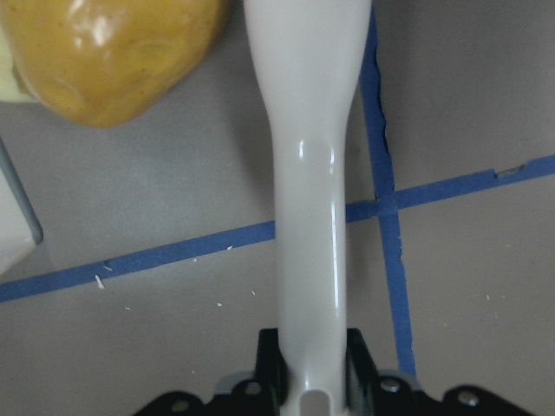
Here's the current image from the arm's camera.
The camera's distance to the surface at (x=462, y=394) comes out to 106 mm.
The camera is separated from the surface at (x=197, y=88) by 170 mm.
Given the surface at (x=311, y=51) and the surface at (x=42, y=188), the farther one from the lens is the surface at (x=42, y=188).
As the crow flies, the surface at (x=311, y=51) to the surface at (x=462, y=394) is 105 mm.
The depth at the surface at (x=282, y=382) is 135 mm.
